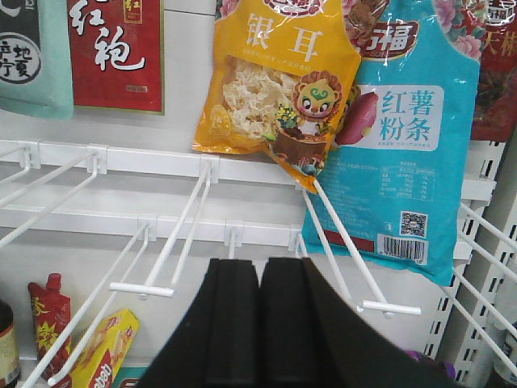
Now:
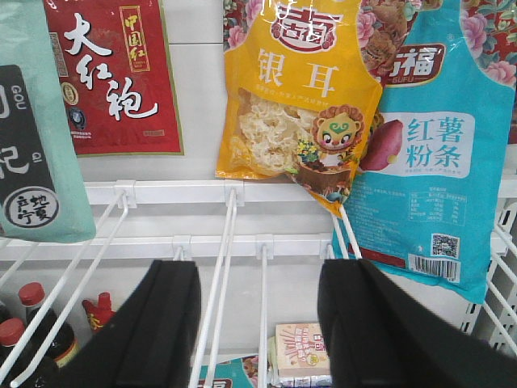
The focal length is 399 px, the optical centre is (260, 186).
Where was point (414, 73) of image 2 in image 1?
[390, 48]
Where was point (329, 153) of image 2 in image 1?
[307, 120]
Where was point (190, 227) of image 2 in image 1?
[158, 206]
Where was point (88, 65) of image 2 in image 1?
[82, 9]
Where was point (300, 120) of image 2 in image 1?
[282, 85]
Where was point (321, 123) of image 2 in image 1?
[303, 88]
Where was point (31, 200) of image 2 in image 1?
[15, 49]
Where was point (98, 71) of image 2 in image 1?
[92, 17]
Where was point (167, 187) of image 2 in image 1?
[141, 155]
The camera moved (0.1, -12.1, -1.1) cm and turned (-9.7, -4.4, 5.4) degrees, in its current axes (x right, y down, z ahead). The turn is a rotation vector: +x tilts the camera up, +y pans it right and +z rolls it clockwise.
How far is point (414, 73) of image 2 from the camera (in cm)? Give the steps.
In image 1: (390, 48)
Lens distortion: small
Corrected for the turn = (390, 48) rotated by (9.7, 4.4, -5.4) degrees = (419, -54)
Shift in y = -54 - 73 = -127 px
Pixels from centre = -54 - 186 = -240 px
Depth = (focal length × move down - pixels from centre × move ahead) / shift = (399 × (-12.1) - (-240) × (-1.1)) / (-127) = (-4827.9 - 264) / (-127) = -5091.9 / (-127) = 40.1 cm
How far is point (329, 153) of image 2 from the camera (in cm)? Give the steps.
In image 1: (307, 120)
Lens distortion: small
Corrected for the turn = (307, 120) rotated by (9.7, 4.4, -5.4) degrees = (331, 41)
Shift in y = 41 - 153 = -112 px
Pixels from centre = 41 - 186 = -145 px
Depth = (focal length × move down - pixels from centre × move ahead) / shift = (399 × (-12.1) - (-145) × (-1.1)) / (-112) = (-4827.9 - 159.5) / (-112) = -4987.4 / (-112) = 44.5 cm
